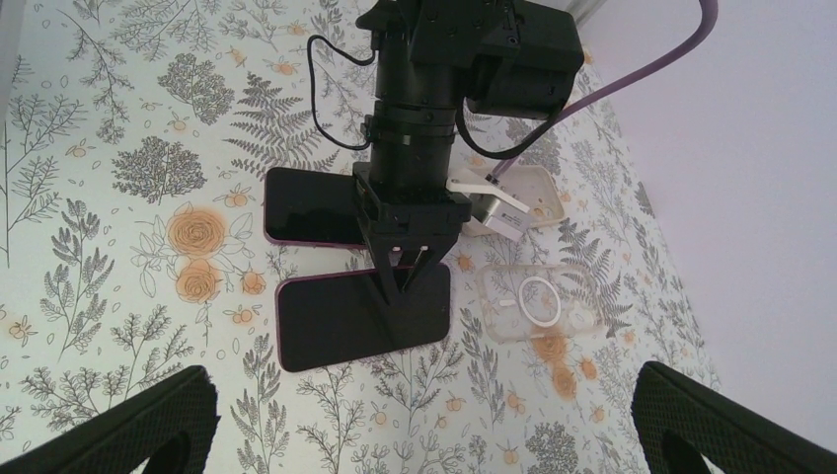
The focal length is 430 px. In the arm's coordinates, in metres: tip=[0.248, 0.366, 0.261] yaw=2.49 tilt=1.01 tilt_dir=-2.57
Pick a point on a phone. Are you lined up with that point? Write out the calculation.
Phone: pixel (341, 326)
Where the gripper would land, going straight down: (266, 435)
Offset right in the image ≈ 0.043 m
Offset up in the image ≈ 0.082 m
Image right, in the arm's axes = (cos(yaw), sin(yaw)) = (cos(2.49), sin(2.49)) = (-0.795, 0.606)
Image up, in the arm's axes = (-sin(yaw), cos(yaw)) = (-0.606, -0.795)
Move = offset right × image right + offset up × image up = 0.043 × (-0.795, 0.606) + 0.082 × (-0.606, -0.795) = (-0.084, -0.039) m
Target = tip + move = (0.248, 0.366) + (-0.084, -0.039) = (0.164, 0.327) m
Length of the move = √((-0.084)² + (-0.039)²) = 0.093 m
Lined up (within 0.02 m)? 0.093 ≥ 0.02, so no
